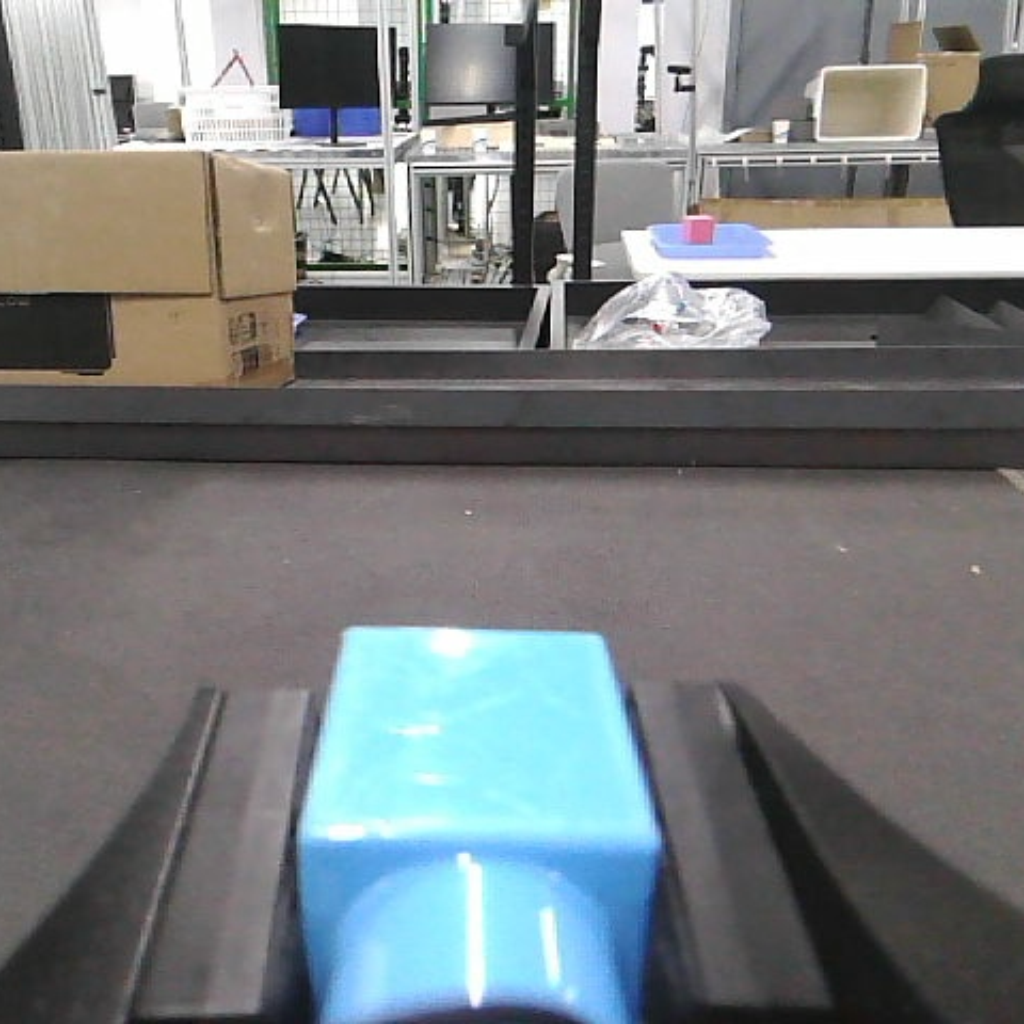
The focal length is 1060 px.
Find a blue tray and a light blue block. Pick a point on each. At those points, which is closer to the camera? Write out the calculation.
Blue tray: pixel (711, 240), depth ≈ 218.5 cm
Light blue block: pixel (476, 792), depth ≈ 8.8 cm
Depths: 8.8 < 218.5
Closer to the camera: light blue block
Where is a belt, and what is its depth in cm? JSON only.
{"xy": [41, 619], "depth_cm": 74.2}
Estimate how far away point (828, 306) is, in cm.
183.7
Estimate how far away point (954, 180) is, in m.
2.539
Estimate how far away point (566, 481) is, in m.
0.948
